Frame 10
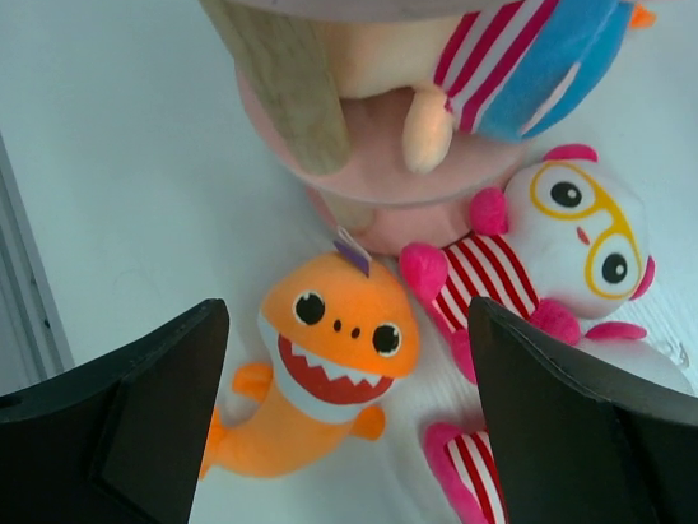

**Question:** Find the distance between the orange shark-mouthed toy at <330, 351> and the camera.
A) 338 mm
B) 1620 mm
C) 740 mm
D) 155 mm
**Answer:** A

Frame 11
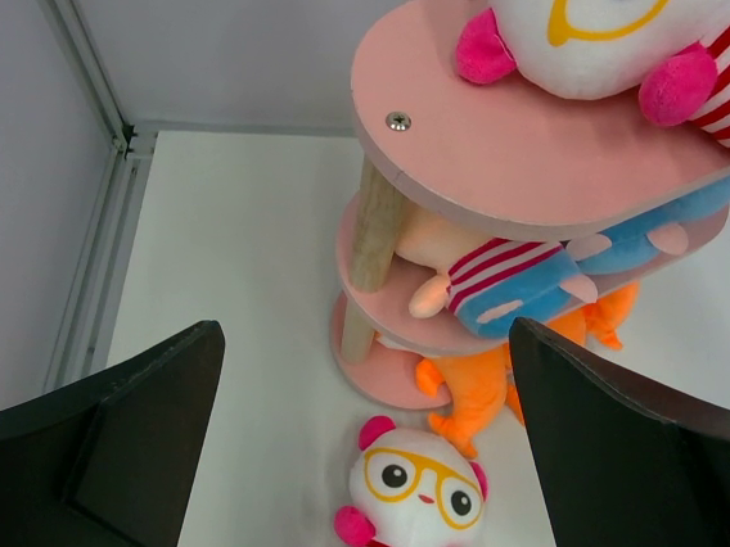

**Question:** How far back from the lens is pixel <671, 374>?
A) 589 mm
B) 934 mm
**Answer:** A

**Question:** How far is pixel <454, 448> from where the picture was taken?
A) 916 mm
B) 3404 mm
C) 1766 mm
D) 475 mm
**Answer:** D

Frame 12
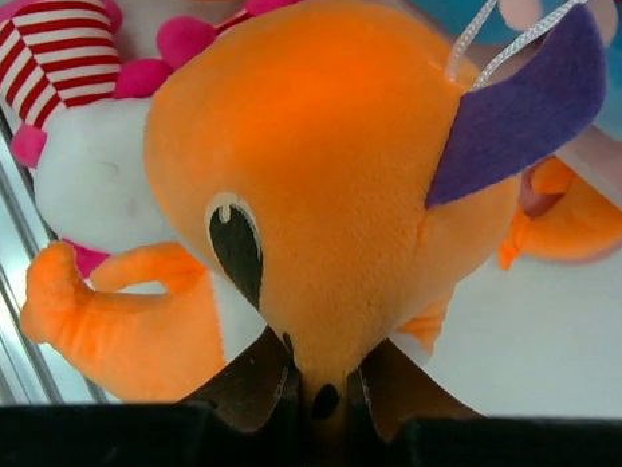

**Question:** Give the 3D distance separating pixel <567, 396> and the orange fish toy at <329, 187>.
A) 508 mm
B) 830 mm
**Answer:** A

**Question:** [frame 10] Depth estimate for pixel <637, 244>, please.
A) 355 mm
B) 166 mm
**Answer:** A

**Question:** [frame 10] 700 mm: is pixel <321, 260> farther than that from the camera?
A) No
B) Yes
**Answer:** A

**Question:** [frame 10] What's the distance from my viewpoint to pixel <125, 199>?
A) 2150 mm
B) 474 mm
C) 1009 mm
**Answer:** B

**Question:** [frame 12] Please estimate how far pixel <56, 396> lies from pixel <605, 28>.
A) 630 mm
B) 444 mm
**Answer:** B

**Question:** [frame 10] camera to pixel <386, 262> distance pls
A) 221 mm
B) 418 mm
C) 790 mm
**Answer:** B

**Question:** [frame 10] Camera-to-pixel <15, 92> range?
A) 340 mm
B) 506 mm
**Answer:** B

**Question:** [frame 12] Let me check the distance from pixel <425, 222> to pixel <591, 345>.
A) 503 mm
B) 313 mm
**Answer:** A

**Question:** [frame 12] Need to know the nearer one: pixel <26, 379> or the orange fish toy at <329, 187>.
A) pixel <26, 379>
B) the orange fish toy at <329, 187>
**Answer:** B

